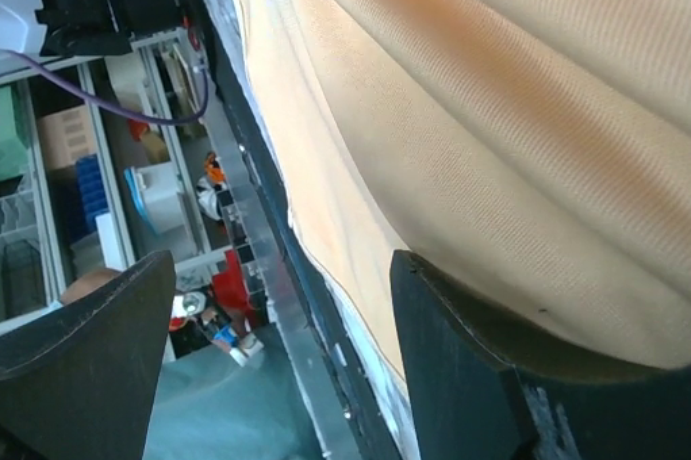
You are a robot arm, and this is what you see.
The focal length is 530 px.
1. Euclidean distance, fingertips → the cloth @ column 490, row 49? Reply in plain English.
The cloth @ column 490, row 49 sits 8.5 centimeters from the gripper's fingertips.
